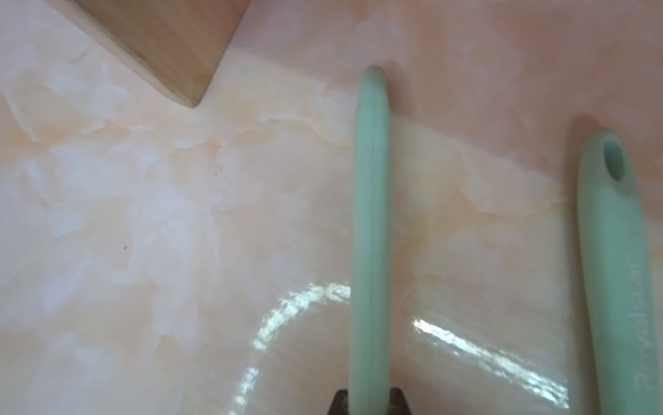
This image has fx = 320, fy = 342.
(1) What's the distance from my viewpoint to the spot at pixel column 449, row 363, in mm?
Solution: The depth is 100 mm.
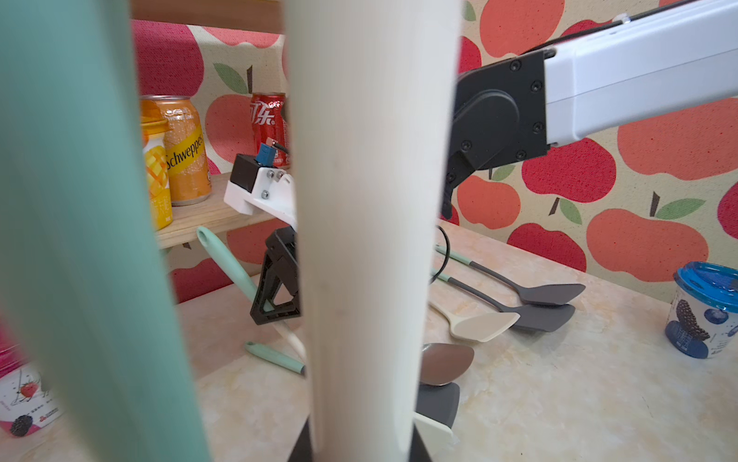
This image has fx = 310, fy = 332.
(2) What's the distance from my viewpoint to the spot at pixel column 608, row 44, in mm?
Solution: The depth is 173 mm.
